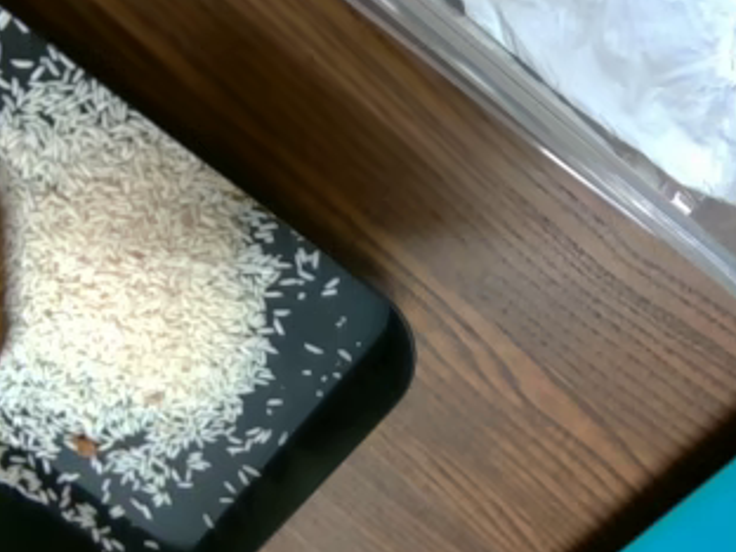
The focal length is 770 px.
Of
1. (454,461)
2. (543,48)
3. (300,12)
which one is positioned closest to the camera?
(543,48)

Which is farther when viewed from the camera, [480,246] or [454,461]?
[454,461]

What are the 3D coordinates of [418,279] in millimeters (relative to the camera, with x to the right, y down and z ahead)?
(18, 2, 270)

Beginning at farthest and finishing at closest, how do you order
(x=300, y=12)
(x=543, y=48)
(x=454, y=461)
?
(x=454, y=461) > (x=300, y=12) > (x=543, y=48)

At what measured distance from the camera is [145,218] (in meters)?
0.27

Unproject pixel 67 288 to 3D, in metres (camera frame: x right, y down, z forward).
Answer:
(-0.109, 0.005, 0.276)

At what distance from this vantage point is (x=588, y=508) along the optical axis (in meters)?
0.29

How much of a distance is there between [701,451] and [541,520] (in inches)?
2.56

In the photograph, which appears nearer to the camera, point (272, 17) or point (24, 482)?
point (272, 17)

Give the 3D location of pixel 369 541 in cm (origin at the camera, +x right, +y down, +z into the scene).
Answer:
(0.0, 10.8, 30.4)

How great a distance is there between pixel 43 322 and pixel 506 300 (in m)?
0.17

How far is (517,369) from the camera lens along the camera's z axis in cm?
27.7

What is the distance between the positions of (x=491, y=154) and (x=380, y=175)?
3.7cm

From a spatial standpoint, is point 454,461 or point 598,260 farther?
point 454,461

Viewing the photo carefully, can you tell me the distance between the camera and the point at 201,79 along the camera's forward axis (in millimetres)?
255

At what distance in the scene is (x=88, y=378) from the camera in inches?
11.30

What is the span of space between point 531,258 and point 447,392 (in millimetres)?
59

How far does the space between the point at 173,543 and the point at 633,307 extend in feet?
0.67

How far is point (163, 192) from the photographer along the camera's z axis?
0.860 feet

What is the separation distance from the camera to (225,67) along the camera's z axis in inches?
9.96

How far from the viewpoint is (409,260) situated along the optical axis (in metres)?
0.27

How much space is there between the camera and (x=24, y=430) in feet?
0.98

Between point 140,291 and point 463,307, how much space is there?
0.379 ft
